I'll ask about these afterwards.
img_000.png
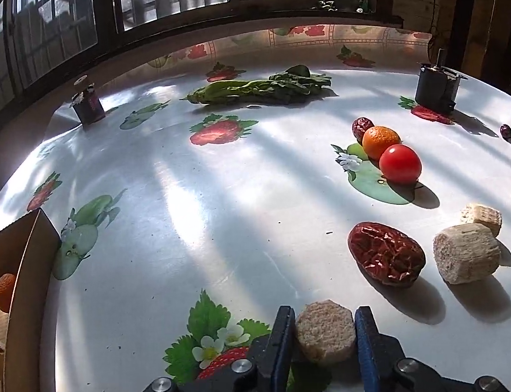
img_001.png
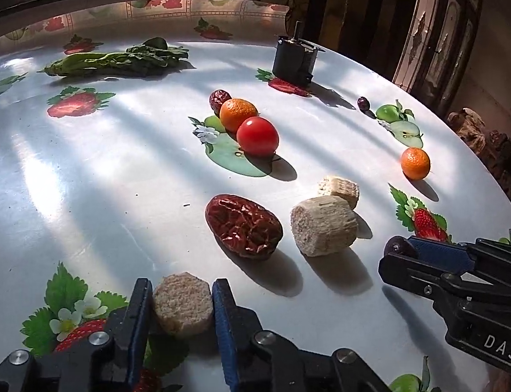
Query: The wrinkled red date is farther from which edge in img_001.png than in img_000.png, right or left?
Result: right
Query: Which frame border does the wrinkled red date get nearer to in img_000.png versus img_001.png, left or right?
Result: right
